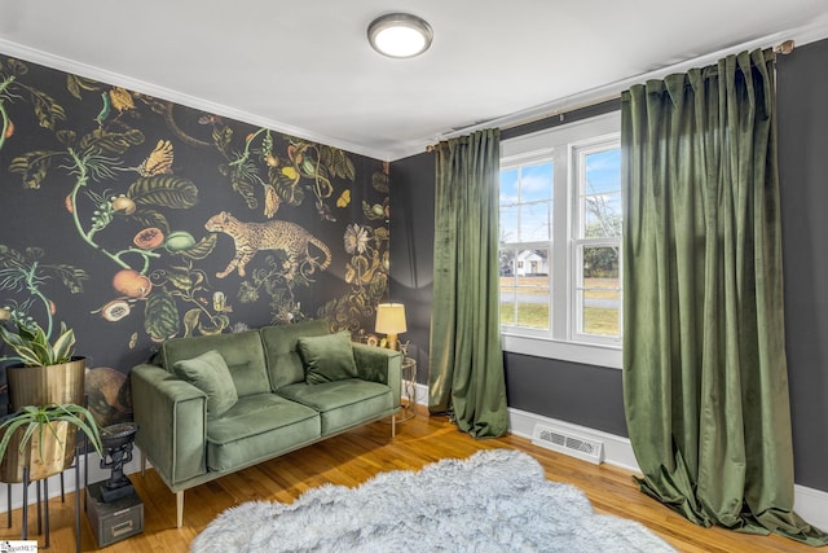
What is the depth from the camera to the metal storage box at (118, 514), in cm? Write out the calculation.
Edges: (101, 480), (101, 548)
Physical span across the line of sight ≈ 33.3 cm
Apparent span = 548 − 480 = 68 px
Focal length ≈ 410 px
Distance = focal length × physical span ÷ apparent span = 410 × 33.3 ÷ 68 = 200.8 cm
